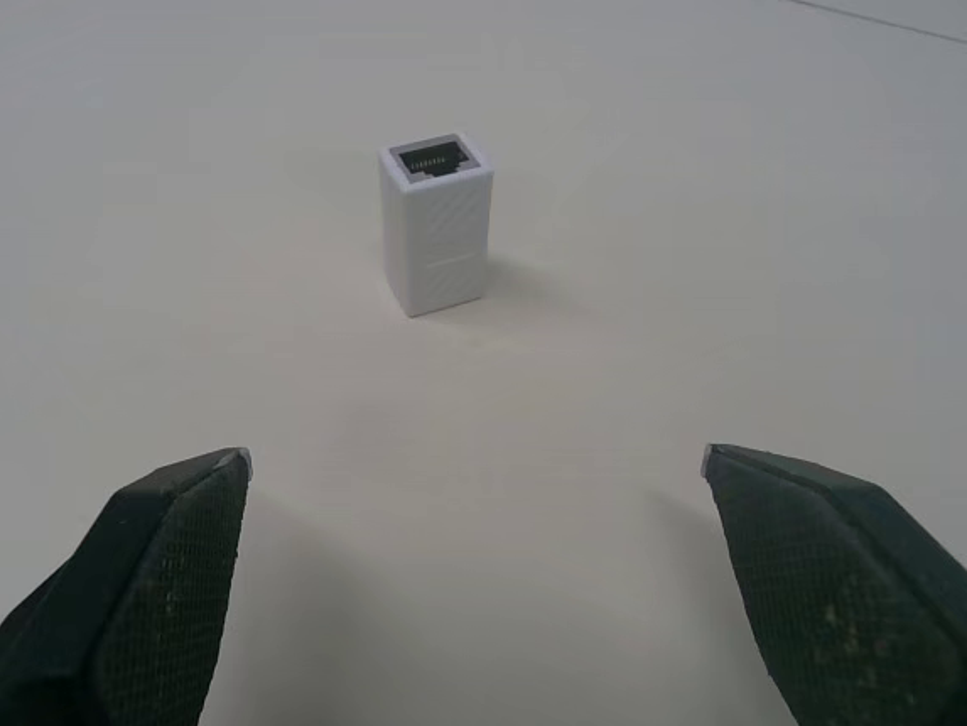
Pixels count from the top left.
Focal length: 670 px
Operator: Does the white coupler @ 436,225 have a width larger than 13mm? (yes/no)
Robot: Yes.
